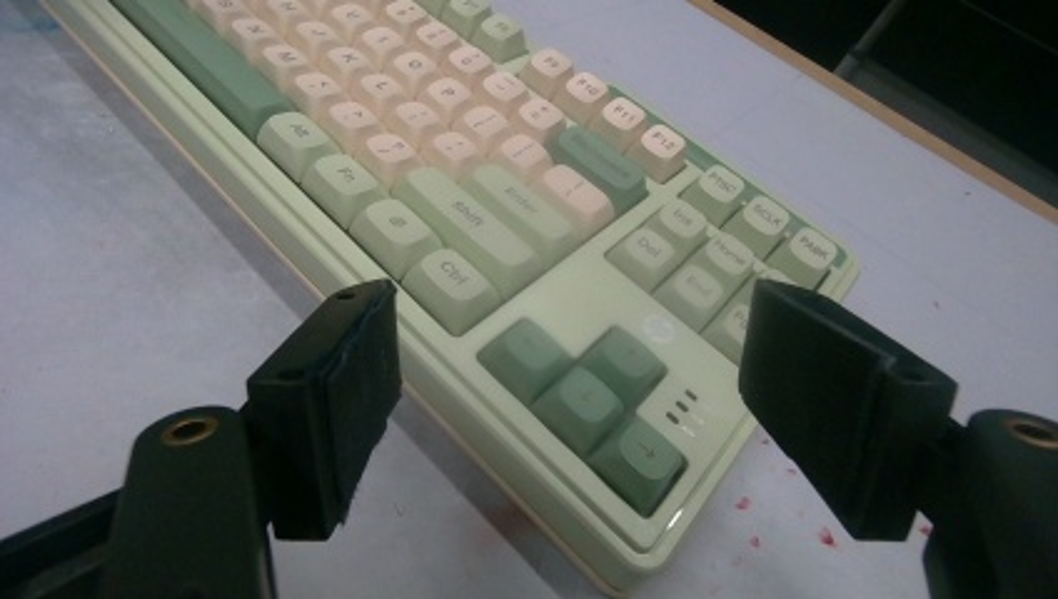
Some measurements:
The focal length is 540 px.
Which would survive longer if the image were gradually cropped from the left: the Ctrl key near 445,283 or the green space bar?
The Ctrl key
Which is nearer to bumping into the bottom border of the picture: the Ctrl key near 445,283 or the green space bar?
The Ctrl key
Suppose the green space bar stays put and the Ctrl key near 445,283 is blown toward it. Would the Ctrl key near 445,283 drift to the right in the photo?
No
